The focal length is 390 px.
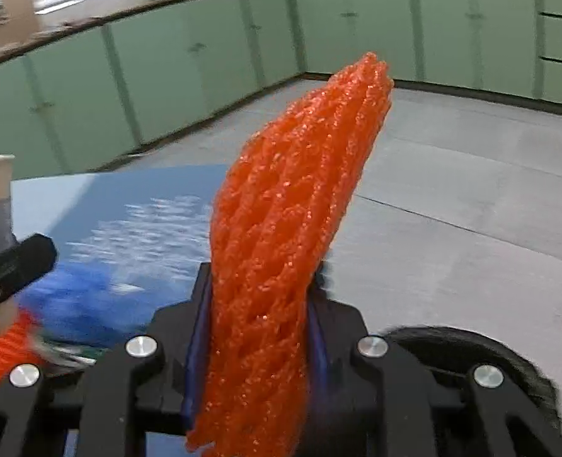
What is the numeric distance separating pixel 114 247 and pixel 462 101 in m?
1.995

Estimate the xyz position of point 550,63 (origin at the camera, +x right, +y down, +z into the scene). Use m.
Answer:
(1.365, -0.761, 1.447)

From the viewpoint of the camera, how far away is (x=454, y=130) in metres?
1.601

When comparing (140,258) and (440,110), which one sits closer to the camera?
(140,258)

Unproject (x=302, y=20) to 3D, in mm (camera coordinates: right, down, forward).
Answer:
(160, -1399, 2348)

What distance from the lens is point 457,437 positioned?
0.068 meters

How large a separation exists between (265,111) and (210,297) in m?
2.202

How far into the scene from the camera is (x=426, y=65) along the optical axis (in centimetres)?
196.3

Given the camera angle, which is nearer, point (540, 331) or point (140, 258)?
point (140, 258)

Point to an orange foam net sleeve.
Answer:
[288,271]

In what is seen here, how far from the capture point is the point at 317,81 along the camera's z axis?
8.320ft

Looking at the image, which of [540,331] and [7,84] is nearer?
[540,331]

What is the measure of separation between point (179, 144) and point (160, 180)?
5.150 feet

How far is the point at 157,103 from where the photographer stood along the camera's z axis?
6.249ft

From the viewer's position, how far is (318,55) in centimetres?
244.1

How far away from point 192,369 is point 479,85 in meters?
2.197

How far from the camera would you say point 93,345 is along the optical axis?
0.802ft

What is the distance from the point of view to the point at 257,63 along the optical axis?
228.9cm
